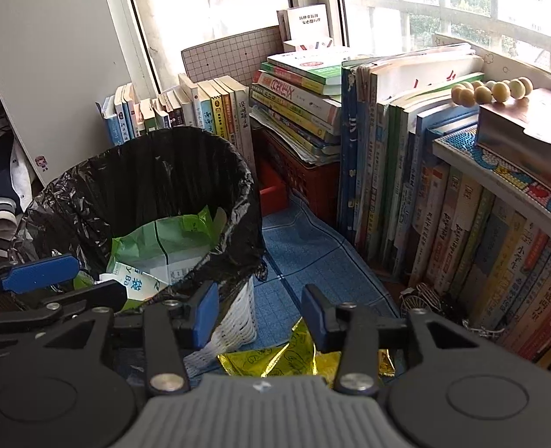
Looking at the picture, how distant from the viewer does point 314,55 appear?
0.514 metres

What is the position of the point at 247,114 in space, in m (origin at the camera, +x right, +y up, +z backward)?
(-0.051, 0.202, -0.575)

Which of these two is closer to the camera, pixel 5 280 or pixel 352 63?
pixel 5 280

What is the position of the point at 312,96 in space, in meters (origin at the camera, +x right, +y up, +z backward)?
(0.052, 0.176, -0.425)

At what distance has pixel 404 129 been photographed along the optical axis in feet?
1.040

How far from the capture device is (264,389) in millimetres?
54

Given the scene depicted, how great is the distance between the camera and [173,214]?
41.0 centimetres

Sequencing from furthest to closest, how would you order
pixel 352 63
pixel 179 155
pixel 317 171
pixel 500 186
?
pixel 317 171 > pixel 179 155 > pixel 352 63 > pixel 500 186

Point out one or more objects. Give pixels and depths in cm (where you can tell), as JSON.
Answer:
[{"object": "red crate", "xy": [293, 177]}, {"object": "crumpled yellow foil wrapper", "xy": [267, 359], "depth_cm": 33.8}, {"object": "black bag", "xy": [144, 177], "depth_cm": 39.8}]

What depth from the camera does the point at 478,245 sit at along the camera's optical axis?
0.309 m

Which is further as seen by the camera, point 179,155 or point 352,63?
point 179,155

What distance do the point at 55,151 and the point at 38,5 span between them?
0.343 m

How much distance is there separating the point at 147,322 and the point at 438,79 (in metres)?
0.414

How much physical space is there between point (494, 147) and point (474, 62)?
0.199 m

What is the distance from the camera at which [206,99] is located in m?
0.539

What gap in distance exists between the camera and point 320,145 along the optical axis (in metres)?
0.419

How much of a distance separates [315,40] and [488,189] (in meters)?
0.551

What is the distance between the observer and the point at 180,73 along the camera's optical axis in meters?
0.625
